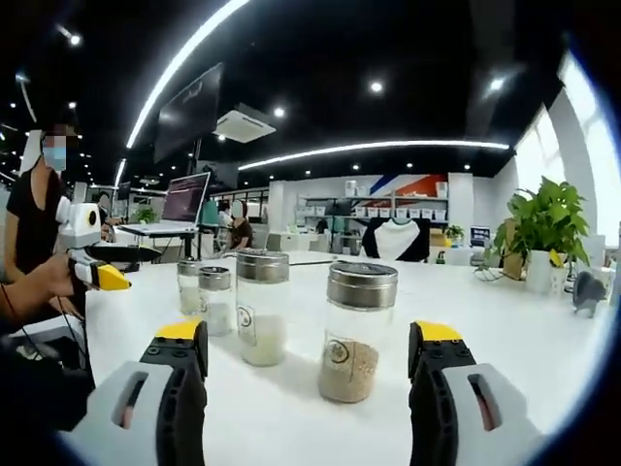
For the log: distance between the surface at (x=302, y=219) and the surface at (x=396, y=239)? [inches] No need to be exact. Somewhere around 194 inches.
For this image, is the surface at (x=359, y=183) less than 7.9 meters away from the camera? yes
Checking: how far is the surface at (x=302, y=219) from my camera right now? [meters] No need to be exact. The depth is 6.02 meters.
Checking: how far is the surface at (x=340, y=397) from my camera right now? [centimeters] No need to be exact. Maybe 13 centimeters.
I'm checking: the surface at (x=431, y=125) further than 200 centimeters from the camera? yes
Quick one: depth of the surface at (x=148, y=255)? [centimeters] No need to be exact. The surface at (x=148, y=255) sits about 26 centimeters away.
